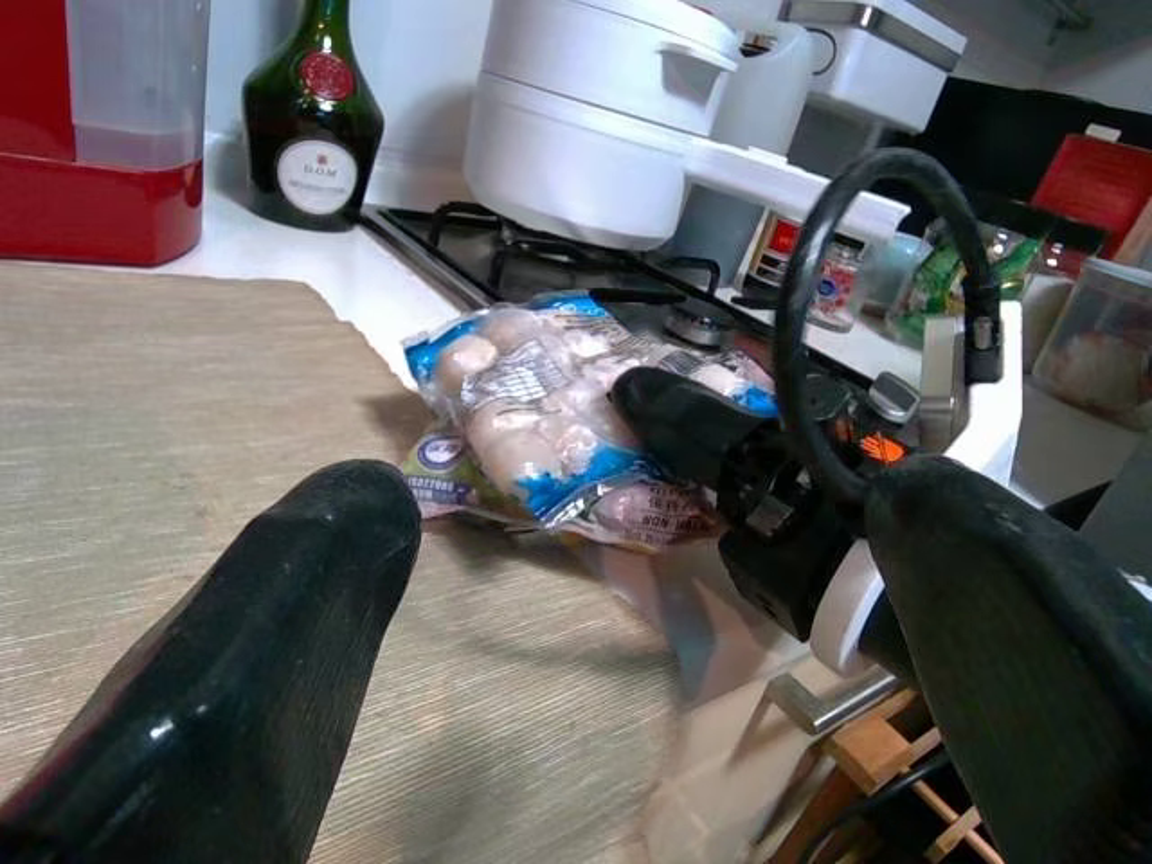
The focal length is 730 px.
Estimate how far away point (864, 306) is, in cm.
84.5
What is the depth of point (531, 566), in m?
0.249
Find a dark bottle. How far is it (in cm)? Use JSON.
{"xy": [312, 116], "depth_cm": 51.3}
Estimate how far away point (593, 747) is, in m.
0.208
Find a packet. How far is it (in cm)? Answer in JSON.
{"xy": [530, 407], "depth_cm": 23.6}
